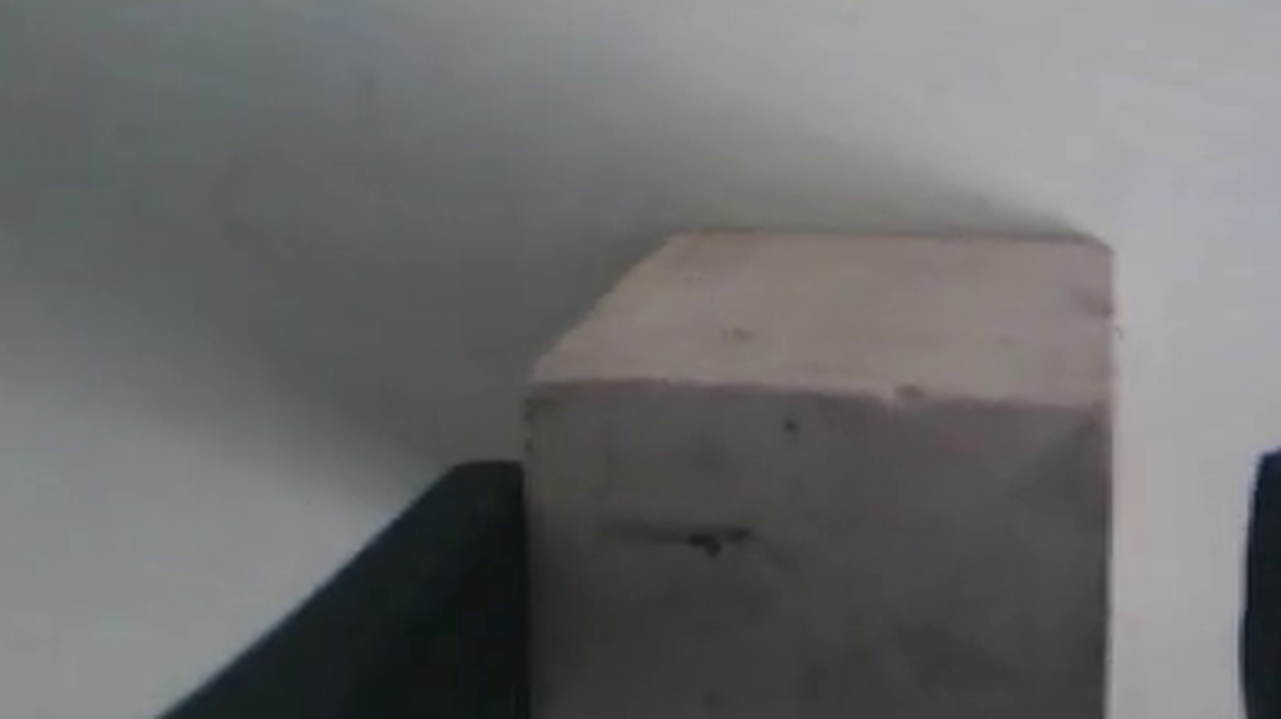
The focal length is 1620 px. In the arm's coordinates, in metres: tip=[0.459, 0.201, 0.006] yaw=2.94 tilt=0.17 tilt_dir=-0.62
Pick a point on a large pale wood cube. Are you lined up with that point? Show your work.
Large pale wood cube: at (820, 453)
Going straight down, the gripper lands at: (897, 582)
Gap right in the image ≈ -0.003 m
Gap up in the image ≈ 0.020 m
Image right, in the arm's axes = (cos(yaw), sin(yaw)) = (cos(2.94), sin(2.94)) = (-0.980, 0.200)
Image up, in the arm's axes = (-sin(yaw), cos(yaw)) = (-0.200, -0.980)
Move = gap right × image right + gap up × image up = -0.003 × (-0.980, 0.200) + 0.020 × (-0.200, -0.980) = (-0.001, -0.020) m
New position = tip + move = (0.459, 0.201) + (-0.001, -0.020) = (0.458, 0.181) m
Distance to move = √((-0.001)² + (-0.020)²) = 0.02002 m
Lined up (within 0.02 m)? 0.02002 ≥ 0.02, so no
